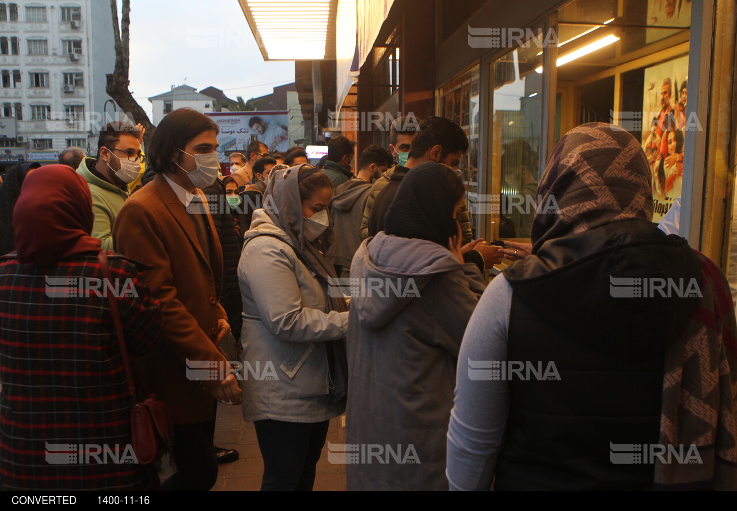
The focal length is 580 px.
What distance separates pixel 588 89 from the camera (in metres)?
6.24

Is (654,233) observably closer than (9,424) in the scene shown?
Yes

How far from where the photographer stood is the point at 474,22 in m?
6.57

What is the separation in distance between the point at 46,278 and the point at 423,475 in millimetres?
1579

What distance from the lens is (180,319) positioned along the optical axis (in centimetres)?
254

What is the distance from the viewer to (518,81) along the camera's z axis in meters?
5.45

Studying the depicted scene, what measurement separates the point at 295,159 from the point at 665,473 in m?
6.77

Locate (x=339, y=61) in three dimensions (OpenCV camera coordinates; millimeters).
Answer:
(-439, -2936, 8773)

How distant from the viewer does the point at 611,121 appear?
5.75 meters

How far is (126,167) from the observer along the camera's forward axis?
3.89m

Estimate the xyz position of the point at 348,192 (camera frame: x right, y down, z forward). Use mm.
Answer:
(-178, -550, 5062)

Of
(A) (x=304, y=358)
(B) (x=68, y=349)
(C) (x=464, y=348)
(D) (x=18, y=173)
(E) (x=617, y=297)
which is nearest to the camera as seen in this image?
(E) (x=617, y=297)

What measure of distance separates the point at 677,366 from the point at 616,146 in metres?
0.55

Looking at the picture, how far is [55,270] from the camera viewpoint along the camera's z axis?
212 centimetres

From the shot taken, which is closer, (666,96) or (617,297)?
(617,297)

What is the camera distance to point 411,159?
12.5 ft

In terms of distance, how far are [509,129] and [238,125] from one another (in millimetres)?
43124

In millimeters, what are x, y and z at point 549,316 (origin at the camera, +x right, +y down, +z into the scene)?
(434, 146, 1396)

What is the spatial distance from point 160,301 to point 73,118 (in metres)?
72.2

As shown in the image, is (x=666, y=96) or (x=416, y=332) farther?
(x=666, y=96)

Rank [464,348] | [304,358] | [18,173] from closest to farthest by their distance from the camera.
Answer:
1. [464,348]
2. [304,358]
3. [18,173]

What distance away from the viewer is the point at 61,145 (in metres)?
66.2

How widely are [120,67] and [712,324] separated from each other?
466 inches
